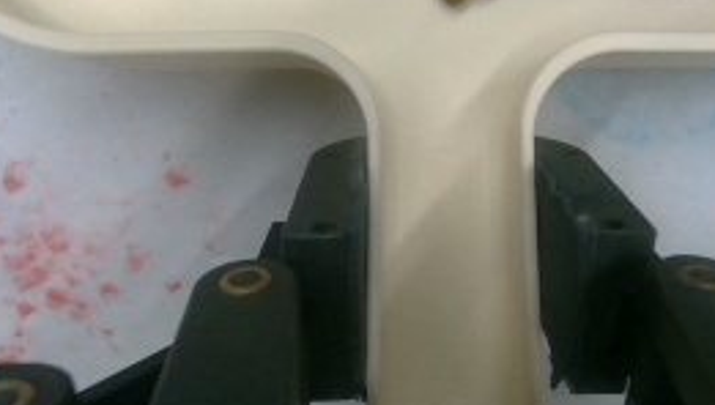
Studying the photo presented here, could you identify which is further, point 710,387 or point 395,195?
point 395,195

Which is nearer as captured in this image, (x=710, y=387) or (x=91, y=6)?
(x=710, y=387)

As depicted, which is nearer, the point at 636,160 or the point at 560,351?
the point at 560,351

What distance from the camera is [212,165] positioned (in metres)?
0.122

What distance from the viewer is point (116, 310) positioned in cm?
12.4

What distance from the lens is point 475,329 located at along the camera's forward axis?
98 millimetres

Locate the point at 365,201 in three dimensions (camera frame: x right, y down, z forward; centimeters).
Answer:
(0.1, 0.0, 7.6)

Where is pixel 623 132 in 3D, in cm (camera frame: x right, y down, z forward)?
(5.2, -1.4, 11.3)

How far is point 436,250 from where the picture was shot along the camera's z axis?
98 millimetres

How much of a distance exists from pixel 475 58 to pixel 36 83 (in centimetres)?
8.7

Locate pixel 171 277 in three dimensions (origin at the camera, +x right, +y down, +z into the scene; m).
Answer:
(-0.037, 0.015, 0.123)

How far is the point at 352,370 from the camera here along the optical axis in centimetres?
6.8

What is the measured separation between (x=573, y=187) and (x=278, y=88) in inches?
2.64

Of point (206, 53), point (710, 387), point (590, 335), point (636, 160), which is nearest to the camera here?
point (710, 387)

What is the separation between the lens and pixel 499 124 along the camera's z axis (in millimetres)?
99

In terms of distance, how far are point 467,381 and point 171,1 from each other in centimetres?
8.2

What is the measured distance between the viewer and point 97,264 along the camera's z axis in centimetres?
12.5

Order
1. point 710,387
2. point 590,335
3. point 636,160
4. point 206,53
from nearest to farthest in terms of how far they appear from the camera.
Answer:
point 710,387, point 590,335, point 206,53, point 636,160

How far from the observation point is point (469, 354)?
0.322 ft

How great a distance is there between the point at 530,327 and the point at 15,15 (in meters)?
0.092

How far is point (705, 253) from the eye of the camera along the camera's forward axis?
11.1 centimetres

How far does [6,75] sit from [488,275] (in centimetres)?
10.3
